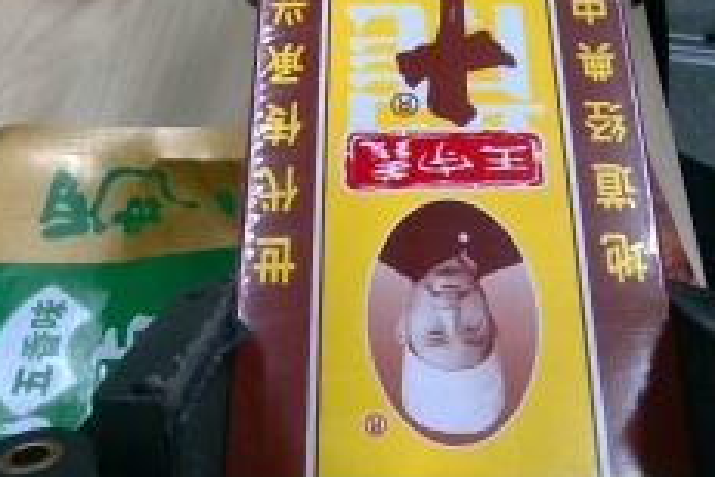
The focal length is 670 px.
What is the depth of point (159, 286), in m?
0.192
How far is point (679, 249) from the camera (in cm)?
21.7
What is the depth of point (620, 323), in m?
0.088
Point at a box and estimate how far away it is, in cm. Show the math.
Pixel: (456, 401)
Endpoints: (246, 223), (654, 223)
Apparent size = 654 − 246 = 408 px
Real size ≈ 5.6 cm
Distance from the camera = focal length × real size / apparent size = 670 × 5.6 / 408 = 9.2 cm
